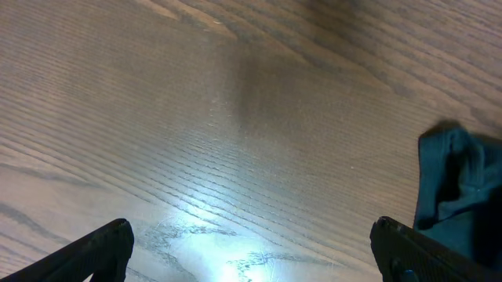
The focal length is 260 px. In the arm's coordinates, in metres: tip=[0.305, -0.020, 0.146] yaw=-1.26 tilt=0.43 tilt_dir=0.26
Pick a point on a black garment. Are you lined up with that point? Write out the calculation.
Black garment: pixel (459, 204)
Spot straight below the gripper: (248, 171)
Offset right in the picture ≈ 0.210 m
Offset up in the picture ≈ -0.032 m
Picture right, in the arm's axes = (cos(yaw), sin(yaw)) = (cos(-1.26), sin(-1.26)) = (0.306, -0.952)
Picture up, in the arm's axes = (-sin(yaw), cos(yaw)) = (0.952, 0.306)
Move = offset right * picture right + offset up * picture up = 0.210 * (0.306, -0.952) + (-0.032) * (0.952, 0.306) = (0.034, -0.210) m
Goal = tip + move = (0.305, -0.020) + (0.034, -0.210) = (0.339, -0.230) m
Length of the move = sqrt(0.034^2 + (-0.210)^2) = 0.213 m
Lined up (within 0.02 m)? 0.213 >= 0.02, so no
